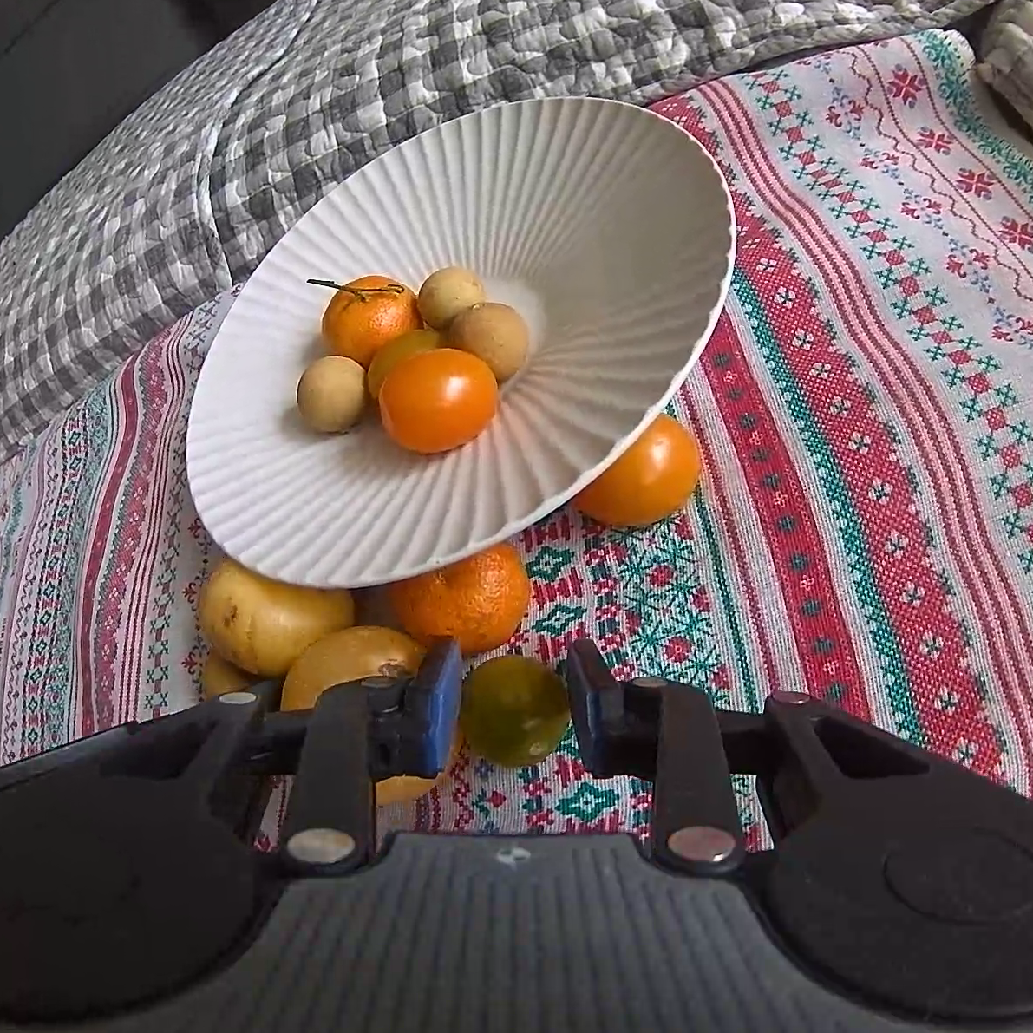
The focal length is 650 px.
With y measured downward from the top of the image, whose center has the higher y number, the orange tomato at [437, 400] or the green fruit at [515, 719]? Answer: The green fruit.
Counting pixel rows from the top of the image, which of the orange tomato at [437, 400] or the green fruit at [515, 719] has the lower row index? Answer: The orange tomato.
